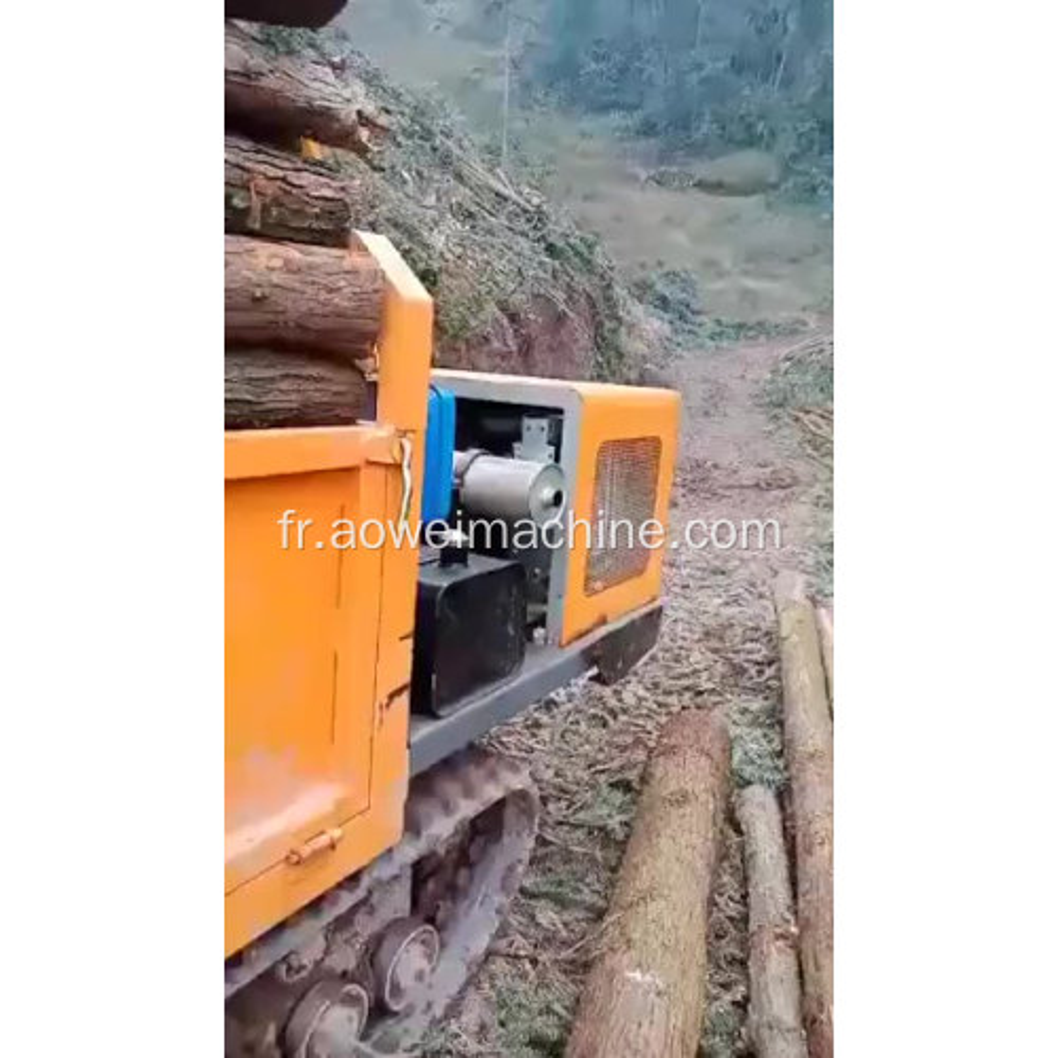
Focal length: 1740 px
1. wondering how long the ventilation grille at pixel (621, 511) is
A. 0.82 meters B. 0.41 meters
B. 0.41 meters
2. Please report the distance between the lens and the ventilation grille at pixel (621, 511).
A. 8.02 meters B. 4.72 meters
B. 4.72 meters
